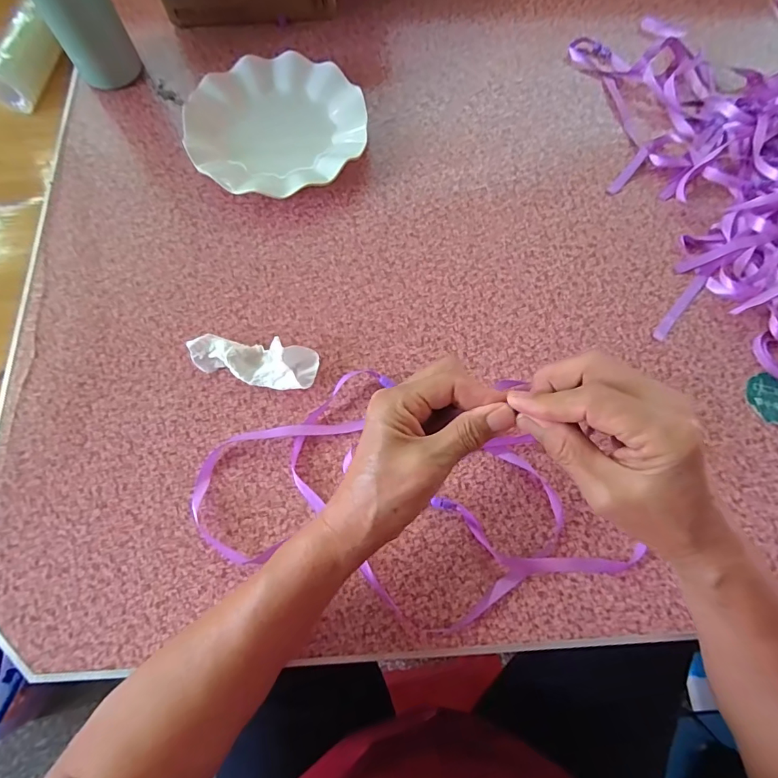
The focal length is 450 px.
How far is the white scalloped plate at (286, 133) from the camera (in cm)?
46.2
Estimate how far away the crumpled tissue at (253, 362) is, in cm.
38.2
